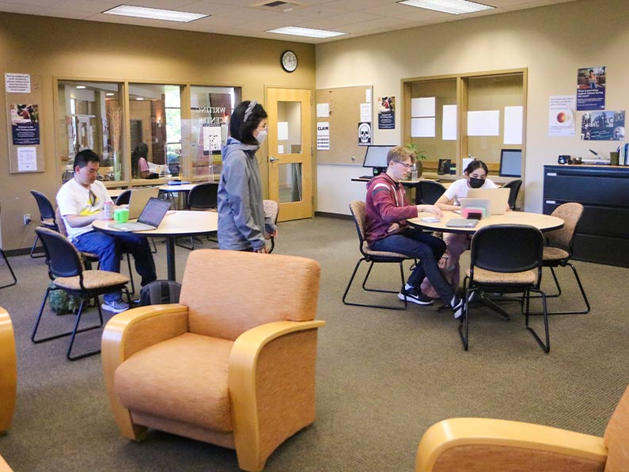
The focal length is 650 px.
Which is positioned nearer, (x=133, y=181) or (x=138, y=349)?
(x=138, y=349)

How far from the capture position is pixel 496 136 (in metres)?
8.57

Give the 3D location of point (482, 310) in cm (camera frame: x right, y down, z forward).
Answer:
(134, 60, 523)

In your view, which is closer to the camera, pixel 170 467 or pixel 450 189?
pixel 170 467

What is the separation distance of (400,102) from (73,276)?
633cm

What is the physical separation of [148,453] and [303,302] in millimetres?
985

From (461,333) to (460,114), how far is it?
4848mm

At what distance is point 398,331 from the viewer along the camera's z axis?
478cm

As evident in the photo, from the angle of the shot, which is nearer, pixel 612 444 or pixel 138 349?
pixel 612 444

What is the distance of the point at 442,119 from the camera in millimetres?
9183

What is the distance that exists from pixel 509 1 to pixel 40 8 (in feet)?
17.3

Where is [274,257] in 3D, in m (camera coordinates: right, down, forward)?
(-0.19, 0.10, 3.09)

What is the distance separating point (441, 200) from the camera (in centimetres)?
580

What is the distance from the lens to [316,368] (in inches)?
159

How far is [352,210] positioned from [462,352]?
4.98 ft

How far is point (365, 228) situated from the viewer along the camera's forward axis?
530 cm

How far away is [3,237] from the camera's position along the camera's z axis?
7.66 metres

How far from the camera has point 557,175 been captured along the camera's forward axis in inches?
289

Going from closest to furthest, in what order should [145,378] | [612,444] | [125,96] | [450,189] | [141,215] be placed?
1. [612,444]
2. [145,378]
3. [141,215]
4. [450,189]
5. [125,96]

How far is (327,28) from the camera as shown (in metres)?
9.17

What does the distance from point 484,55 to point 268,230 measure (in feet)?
17.7

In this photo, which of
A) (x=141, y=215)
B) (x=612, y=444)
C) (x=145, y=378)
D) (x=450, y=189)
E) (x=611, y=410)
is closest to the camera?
(x=612, y=444)

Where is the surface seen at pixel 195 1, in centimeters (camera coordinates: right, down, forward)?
(-131, -257, 709)
